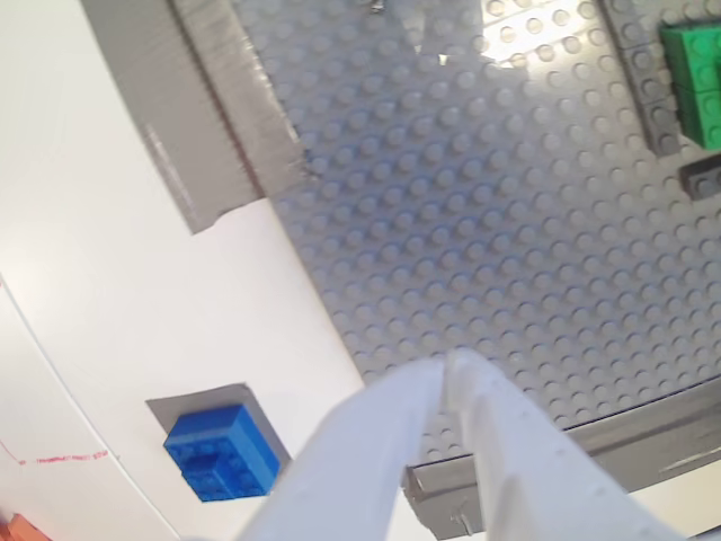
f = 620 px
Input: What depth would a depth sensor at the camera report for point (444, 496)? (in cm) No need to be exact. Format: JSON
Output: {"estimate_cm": 23}
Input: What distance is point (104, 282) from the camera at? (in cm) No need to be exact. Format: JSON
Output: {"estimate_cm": 21}
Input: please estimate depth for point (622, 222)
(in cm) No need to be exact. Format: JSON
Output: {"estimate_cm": 18}
